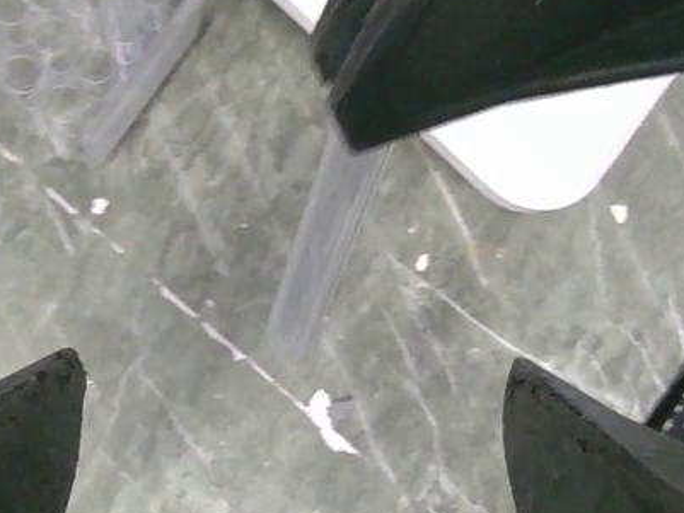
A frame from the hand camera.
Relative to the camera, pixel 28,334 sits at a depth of 0.291 m.
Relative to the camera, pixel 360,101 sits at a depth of 0.122 m.
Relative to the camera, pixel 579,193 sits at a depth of 0.303 m.
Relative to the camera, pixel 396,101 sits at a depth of 0.123 m.
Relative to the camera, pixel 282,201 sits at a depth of 0.324 m.
